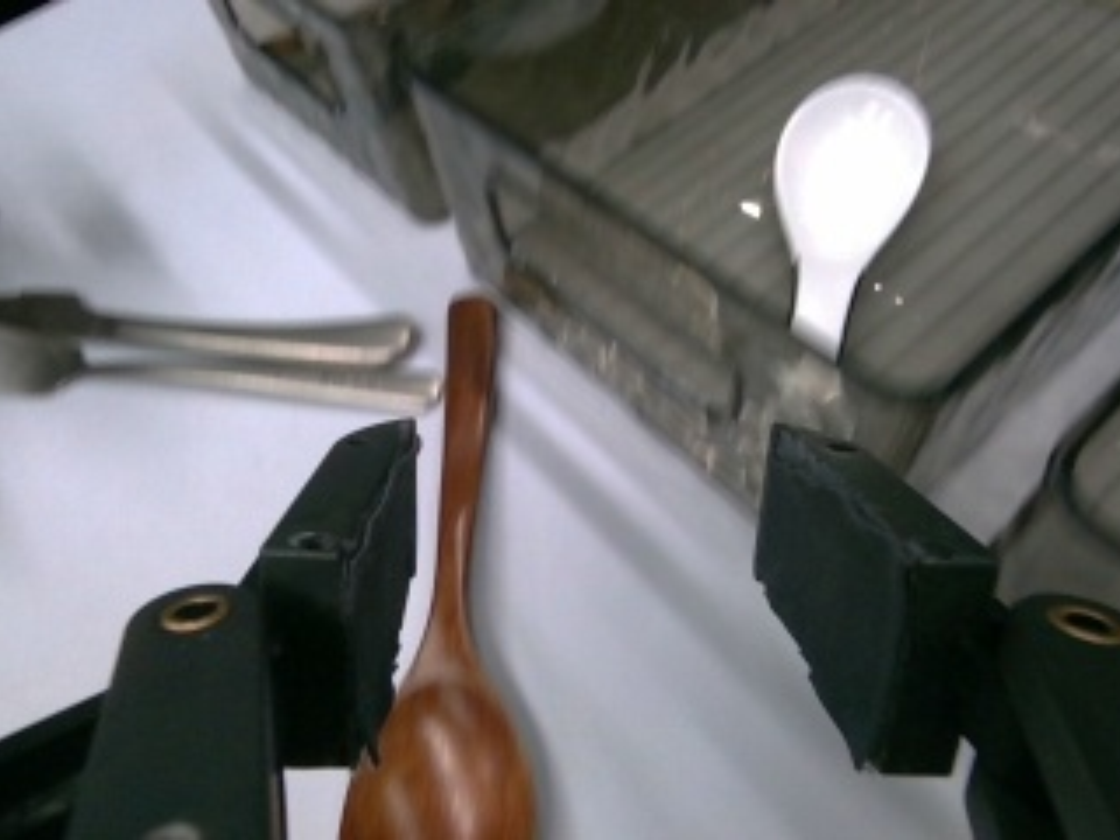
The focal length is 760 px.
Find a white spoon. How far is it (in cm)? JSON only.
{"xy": [855, 131], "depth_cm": 22.8}
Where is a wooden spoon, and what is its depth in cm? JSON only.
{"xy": [446, 789], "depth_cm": 15.3}
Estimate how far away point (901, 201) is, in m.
0.220
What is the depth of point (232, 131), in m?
0.324
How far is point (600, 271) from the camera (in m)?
0.173
